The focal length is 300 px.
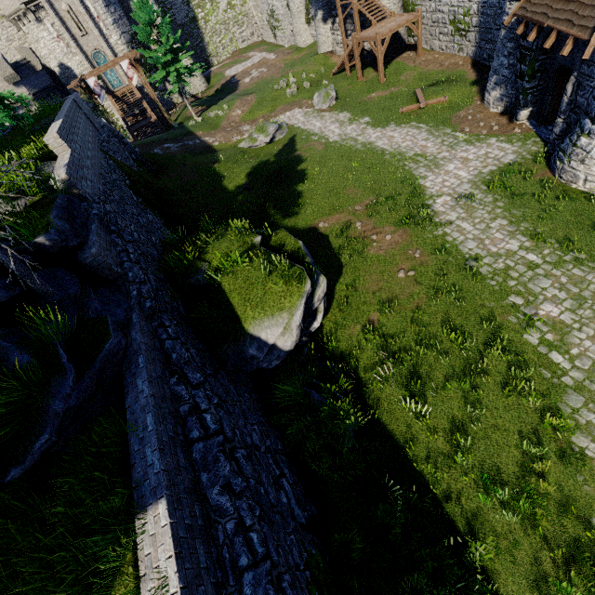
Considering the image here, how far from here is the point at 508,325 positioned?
30.3 feet

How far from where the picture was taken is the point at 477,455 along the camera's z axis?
24.6ft

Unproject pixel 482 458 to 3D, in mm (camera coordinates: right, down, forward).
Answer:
(4601, 4022, 7418)

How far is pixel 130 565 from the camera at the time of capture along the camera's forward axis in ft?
12.5

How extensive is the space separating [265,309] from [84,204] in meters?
6.39

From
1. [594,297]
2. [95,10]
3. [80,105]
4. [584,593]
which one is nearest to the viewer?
[584,593]

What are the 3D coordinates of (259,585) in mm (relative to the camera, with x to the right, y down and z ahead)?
(-554, 4235, 4379)

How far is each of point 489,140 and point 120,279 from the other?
18.2 meters

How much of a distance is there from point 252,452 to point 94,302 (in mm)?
4993

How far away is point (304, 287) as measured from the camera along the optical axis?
8.71 m

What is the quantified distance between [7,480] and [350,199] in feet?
52.0

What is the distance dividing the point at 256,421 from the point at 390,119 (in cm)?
2127

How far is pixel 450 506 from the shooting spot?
705 cm

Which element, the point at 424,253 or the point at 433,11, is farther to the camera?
the point at 433,11

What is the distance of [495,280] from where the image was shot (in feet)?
34.0

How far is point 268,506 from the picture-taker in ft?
18.7

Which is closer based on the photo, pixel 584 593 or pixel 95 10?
pixel 584 593

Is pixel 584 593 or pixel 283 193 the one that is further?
pixel 283 193

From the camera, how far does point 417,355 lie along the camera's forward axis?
31.3 feet

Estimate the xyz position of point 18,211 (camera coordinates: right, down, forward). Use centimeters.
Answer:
(-723, -223, 770)

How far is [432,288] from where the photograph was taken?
1095 centimetres

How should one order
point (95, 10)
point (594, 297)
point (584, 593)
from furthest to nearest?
point (95, 10) > point (594, 297) > point (584, 593)

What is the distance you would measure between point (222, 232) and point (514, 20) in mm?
17559
